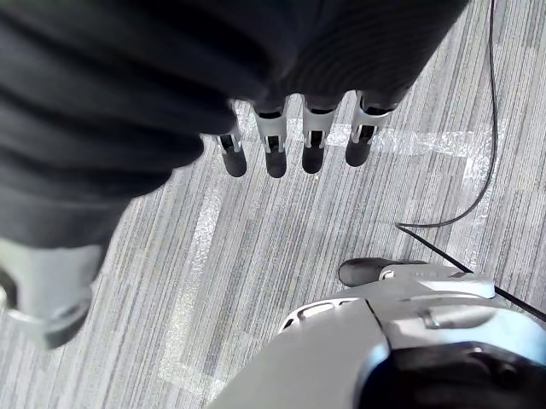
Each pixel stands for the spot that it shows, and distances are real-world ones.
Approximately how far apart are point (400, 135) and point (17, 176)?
2.174 ft

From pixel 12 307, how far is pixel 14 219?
41 mm

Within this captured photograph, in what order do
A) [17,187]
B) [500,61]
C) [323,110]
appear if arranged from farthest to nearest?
[500,61] > [323,110] > [17,187]

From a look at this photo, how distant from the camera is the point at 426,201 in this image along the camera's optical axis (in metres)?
0.570

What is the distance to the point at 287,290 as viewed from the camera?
604mm

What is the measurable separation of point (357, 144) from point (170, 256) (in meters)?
0.612

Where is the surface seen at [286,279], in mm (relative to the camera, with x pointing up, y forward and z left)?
(-157, 606, -48)

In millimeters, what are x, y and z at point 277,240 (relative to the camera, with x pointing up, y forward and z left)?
(-65, 617, -29)

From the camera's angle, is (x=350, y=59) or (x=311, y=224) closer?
(x=350, y=59)

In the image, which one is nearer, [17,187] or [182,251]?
[17,187]

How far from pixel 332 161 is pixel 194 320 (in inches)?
20.44

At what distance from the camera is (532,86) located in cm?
54.1

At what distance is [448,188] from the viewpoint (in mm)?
565

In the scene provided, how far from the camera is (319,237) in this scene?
600 millimetres

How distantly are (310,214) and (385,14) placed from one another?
54.5cm

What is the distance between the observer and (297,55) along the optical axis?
72mm

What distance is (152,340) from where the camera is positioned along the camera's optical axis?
65.9 centimetres

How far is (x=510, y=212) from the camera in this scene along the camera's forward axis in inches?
21.23

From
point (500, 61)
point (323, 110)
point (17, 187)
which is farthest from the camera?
point (500, 61)

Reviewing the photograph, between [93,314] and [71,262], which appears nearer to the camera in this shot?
[71,262]

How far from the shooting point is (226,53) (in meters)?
0.050

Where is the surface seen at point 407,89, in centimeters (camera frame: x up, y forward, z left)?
(5.8, 11.9, -6.6)

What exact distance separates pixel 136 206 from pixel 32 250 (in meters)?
0.668
